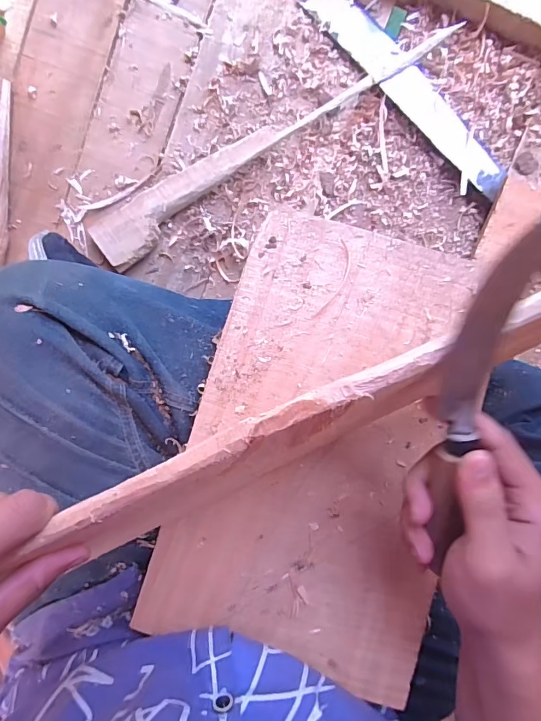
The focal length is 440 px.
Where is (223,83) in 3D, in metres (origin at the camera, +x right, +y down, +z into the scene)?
(-0.050, -0.296, 0.473)

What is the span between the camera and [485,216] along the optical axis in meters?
0.482

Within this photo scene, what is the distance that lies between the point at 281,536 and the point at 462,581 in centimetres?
13.5

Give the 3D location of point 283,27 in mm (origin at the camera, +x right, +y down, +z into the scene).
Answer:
(14, -353, 468)

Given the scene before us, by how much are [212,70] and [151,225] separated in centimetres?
17.7

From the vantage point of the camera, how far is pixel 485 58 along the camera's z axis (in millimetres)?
472

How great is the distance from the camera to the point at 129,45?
470 mm

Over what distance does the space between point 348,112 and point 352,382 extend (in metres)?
0.394

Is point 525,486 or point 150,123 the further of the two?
point 150,123

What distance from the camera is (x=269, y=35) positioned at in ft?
1.539

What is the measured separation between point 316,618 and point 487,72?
561 millimetres

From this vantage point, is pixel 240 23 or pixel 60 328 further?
pixel 240 23

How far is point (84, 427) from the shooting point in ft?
0.974

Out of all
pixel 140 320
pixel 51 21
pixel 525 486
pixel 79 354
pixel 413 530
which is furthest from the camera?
pixel 51 21

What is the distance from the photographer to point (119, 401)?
305 millimetres

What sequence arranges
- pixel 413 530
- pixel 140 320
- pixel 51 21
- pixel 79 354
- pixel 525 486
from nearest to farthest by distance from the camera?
pixel 525 486 → pixel 413 530 → pixel 79 354 → pixel 140 320 → pixel 51 21

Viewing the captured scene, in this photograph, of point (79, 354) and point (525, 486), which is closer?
point (525, 486)

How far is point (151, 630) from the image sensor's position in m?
0.308

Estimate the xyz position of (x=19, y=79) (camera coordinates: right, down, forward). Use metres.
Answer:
(-0.263, -0.294, 0.468)

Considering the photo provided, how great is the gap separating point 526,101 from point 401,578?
0.507m

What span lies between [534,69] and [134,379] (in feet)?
1.736

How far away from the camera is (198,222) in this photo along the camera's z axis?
1.608ft

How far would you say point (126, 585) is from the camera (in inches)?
13.12
